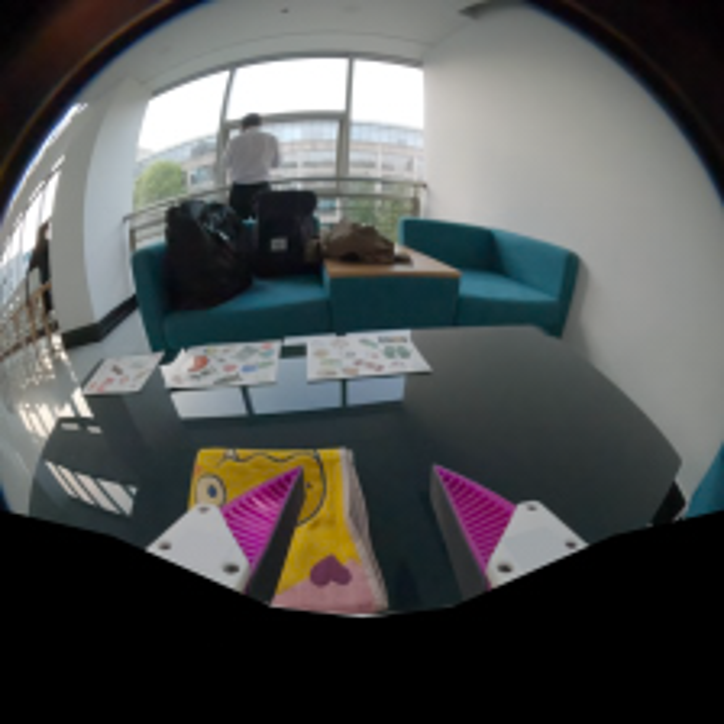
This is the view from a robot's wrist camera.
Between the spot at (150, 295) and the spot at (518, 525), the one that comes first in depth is the spot at (518, 525).
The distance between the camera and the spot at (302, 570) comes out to 18cm.
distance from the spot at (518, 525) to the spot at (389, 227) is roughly 297cm
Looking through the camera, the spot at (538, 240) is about 108cm away.
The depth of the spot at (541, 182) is 101cm.
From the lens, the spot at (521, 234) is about 130cm away.
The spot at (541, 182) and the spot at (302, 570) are 169cm apart.
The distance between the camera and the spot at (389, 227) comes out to 267cm.
